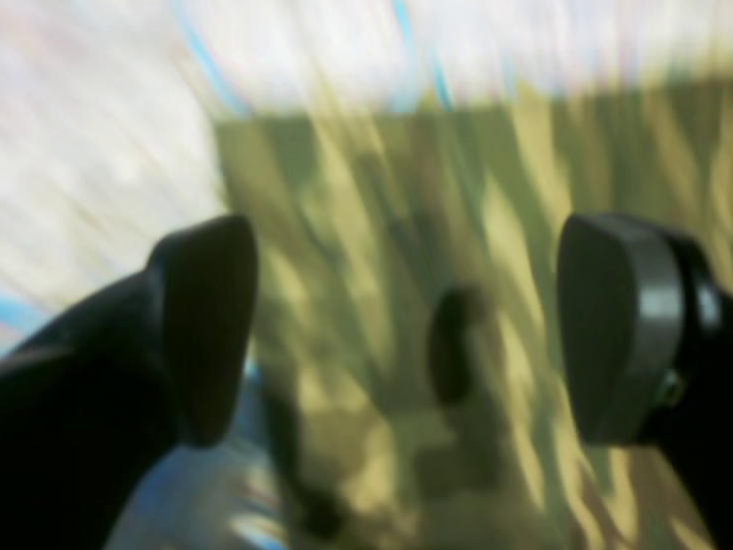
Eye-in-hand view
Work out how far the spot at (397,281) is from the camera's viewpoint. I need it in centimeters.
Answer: About 17.8 cm
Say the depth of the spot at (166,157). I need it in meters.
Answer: About 0.179 m
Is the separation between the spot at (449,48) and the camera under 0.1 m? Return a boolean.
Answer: False
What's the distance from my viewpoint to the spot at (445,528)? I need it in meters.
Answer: About 0.156 m
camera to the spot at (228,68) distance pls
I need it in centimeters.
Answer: About 19.0 cm
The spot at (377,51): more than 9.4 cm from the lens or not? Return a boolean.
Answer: True
